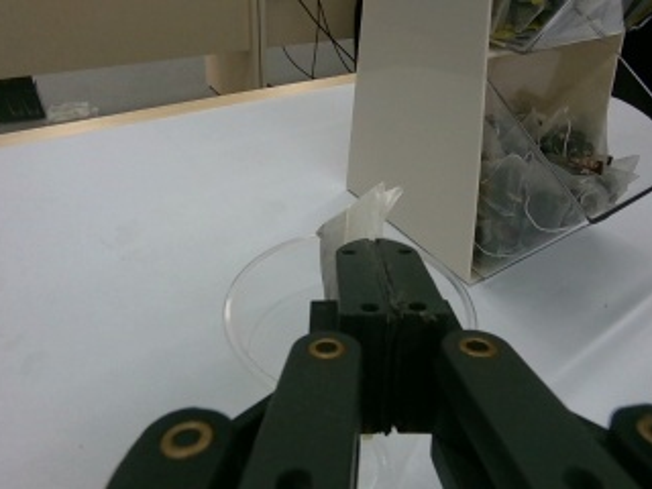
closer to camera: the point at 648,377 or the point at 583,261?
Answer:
The point at 648,377.
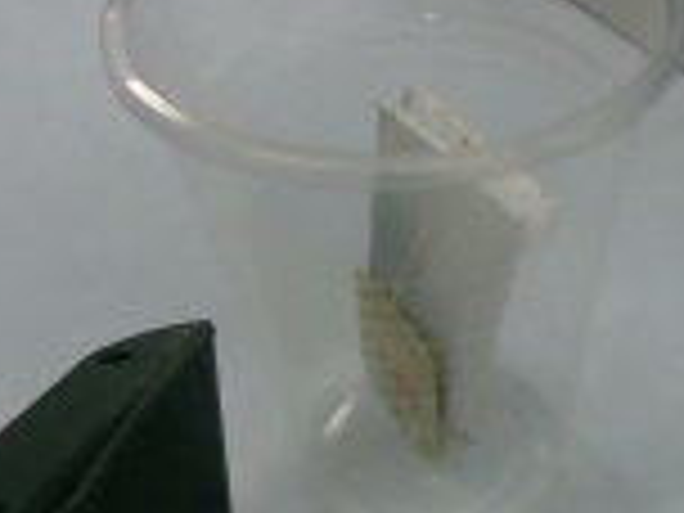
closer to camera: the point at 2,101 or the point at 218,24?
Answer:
The point at 218,24.
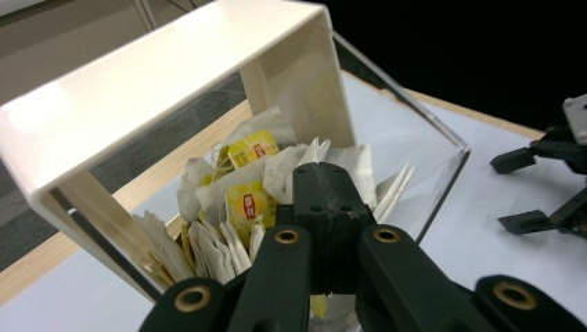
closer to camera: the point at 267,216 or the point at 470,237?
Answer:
The point at 267,216.
